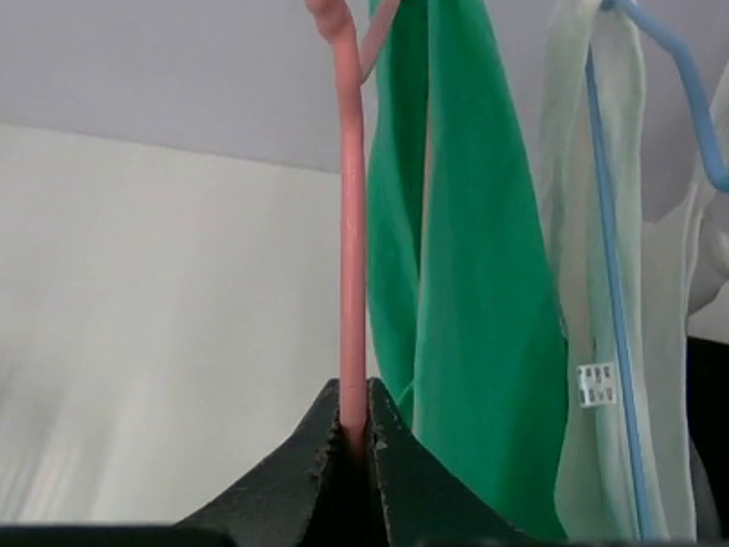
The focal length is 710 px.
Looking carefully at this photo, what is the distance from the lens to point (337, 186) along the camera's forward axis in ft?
2.152

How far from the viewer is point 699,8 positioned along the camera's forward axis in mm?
445

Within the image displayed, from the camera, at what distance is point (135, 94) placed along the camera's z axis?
621mm

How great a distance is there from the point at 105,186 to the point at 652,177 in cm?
48.7

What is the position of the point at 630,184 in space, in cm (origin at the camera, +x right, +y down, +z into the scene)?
(10.1, -3.4, 26.6)

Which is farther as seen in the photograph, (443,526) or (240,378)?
(240,378)

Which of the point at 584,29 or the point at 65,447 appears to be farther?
the point at 65,447

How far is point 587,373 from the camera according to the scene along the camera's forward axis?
0.875ft

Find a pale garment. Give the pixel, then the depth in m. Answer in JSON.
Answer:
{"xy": [589, 218], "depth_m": 0.283}

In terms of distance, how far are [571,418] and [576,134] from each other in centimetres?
11.4

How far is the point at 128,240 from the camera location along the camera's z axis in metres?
0.629

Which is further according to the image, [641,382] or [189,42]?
[189,42]

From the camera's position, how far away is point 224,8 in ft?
1.701

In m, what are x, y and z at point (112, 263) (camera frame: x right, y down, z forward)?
(-0.220, -0.008, 0.618)

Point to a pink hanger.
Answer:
[350, 202]

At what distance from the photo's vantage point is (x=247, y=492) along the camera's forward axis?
0.287 ft

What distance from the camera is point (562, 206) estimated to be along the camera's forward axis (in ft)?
0.981

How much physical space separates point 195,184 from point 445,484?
0.602 meters

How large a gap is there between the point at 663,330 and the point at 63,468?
442mm
